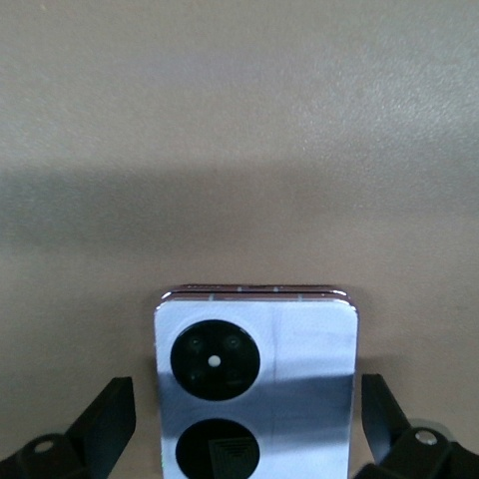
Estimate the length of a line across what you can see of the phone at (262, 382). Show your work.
Real size ≈ 7.1 cm
Opposite edges: (159, 382), (352, 382)
Size in the image = 352 - 159 = 193 px
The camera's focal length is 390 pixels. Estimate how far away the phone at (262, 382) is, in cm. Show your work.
Distance from the camera = focal length × real size / size in the image = 390 × 7.1 / 193 = 14.3 cm
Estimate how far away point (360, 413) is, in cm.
16.2
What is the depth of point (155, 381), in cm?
15.6
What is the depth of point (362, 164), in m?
0.141
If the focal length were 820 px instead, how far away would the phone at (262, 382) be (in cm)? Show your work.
Distance from the camera = focal length × real size / size in the image = 820 × 7.1 / 193 = 30.2 cm
